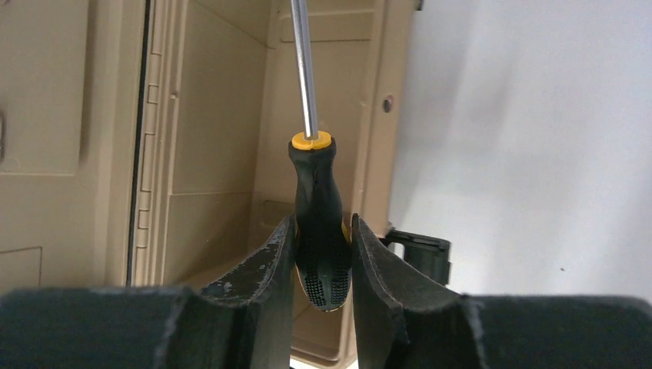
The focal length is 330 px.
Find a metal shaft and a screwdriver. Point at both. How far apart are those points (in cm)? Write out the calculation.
Metal shaft: pixel (300, 30), depth ≈ 10.5 cm
Screwdriver: pixel (322, 257), depth ≈ 13.5 cm
Offset across the image ≈ 7.9 cm
Depth offset = 13.5 − 10.5 = 3.0 cm
Distance = √(offset across the image² + depth offset²) = √(7.9² + 3.0²) = 8.5 cm
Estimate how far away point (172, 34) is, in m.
0.329
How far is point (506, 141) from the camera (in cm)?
37.7
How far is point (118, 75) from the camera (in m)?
0.310
